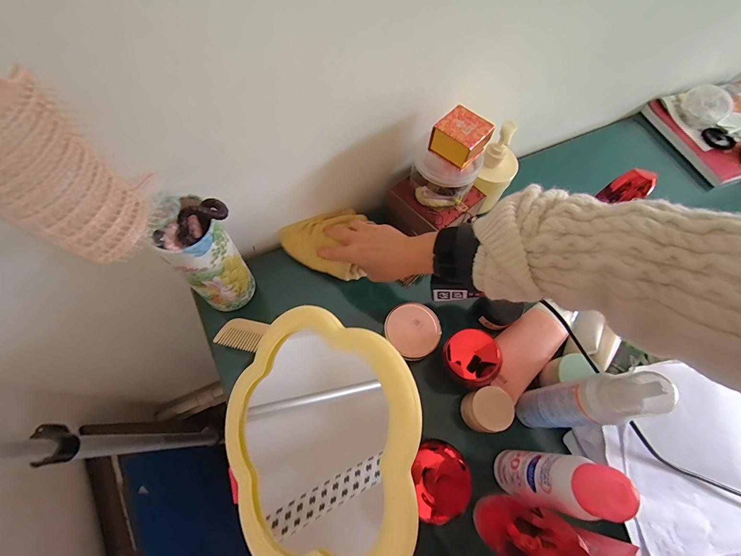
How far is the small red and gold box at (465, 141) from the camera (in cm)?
40.0
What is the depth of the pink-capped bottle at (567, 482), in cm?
30.9
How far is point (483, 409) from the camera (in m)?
0.380
